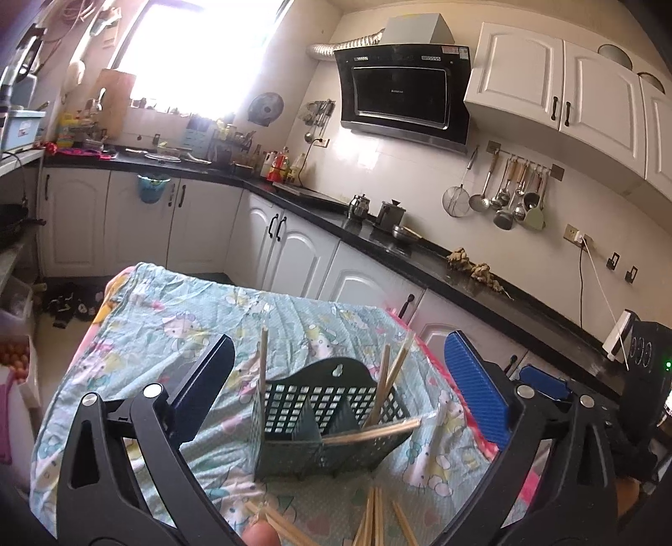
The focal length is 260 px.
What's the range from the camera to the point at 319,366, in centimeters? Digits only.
26.4

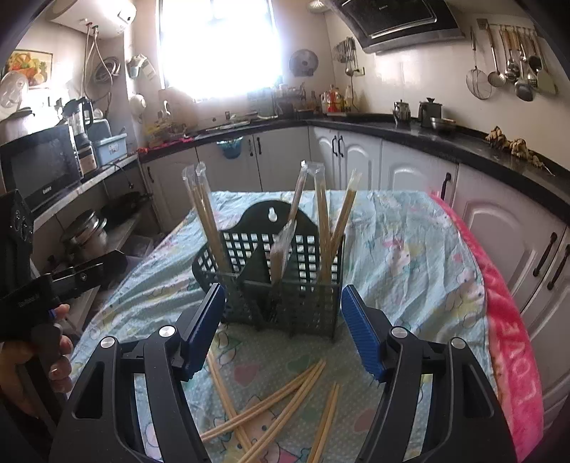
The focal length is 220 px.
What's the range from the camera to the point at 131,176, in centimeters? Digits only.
126.5

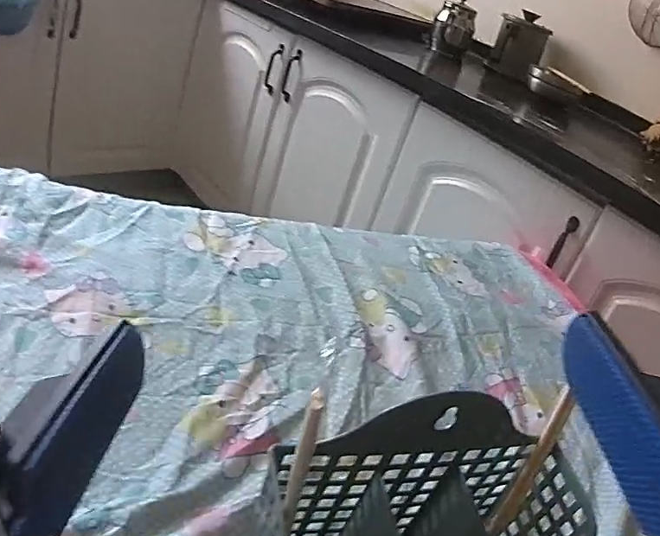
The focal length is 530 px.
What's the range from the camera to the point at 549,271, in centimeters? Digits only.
76.3

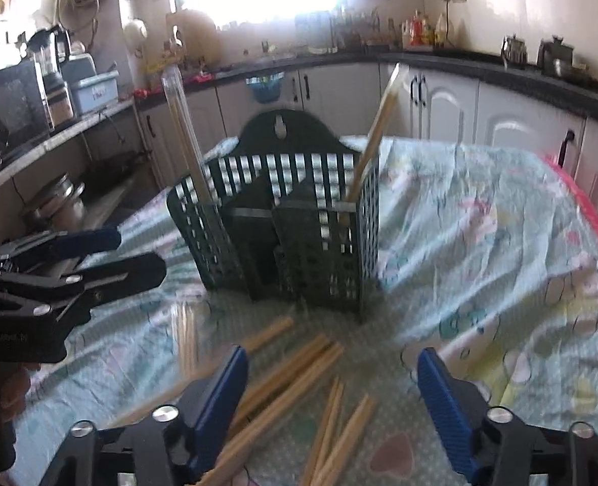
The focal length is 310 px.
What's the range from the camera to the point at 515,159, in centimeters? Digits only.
48.1

